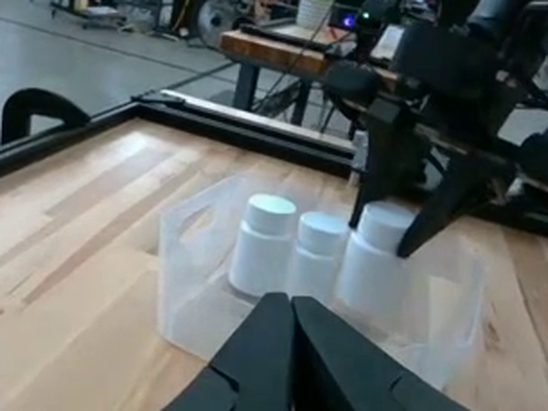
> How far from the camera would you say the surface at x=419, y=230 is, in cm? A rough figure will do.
39 centimetres
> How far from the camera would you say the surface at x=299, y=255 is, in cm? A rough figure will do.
43 centimetres
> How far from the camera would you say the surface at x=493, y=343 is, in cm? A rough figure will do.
48 centimetres
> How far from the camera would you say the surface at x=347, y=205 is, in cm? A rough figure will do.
69 centimetres
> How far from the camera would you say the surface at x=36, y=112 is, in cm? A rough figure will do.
66 centimetres
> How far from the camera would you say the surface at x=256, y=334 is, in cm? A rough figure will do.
9 centimetres
